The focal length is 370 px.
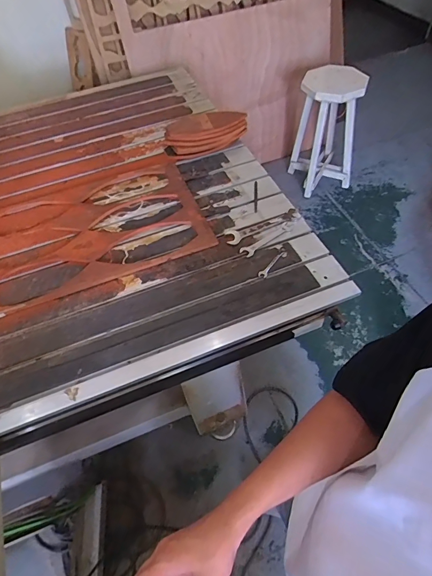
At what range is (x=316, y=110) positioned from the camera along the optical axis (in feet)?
6.863

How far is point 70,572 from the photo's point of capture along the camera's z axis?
126.0 centimetres

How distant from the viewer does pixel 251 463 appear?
146.3 cm

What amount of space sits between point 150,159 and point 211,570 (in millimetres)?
1281

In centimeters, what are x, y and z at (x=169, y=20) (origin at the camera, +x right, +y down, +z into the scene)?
(-25.8, -149.3, 206.9)

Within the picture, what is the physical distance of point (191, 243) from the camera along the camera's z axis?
1119mm

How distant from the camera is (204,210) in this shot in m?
1.189

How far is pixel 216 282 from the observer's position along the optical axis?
3.367 feet

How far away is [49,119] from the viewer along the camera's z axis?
1600 millimetres

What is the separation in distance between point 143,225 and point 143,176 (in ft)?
0.810

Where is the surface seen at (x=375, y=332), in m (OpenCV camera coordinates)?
(0.770, 0.216, 1.798)

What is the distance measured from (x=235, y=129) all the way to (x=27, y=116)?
0.923 meters

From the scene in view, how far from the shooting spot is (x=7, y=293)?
1061 mm

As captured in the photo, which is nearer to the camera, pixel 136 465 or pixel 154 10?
pixel 136 465

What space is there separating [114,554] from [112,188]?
4.188 ft

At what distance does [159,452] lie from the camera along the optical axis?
4.867 feet

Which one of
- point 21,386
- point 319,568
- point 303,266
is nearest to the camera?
point 319,568

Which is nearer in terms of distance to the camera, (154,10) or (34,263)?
(34,263)

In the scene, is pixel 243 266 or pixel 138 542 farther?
pixel 138 542

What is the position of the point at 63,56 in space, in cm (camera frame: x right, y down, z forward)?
(-88.6, -134.7, 216.3)

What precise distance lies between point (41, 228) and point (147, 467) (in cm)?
98.3

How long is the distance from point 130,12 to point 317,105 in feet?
3.611

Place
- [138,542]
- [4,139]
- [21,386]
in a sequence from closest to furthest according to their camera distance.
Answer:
[21,386] → [138,542] → [4,139]
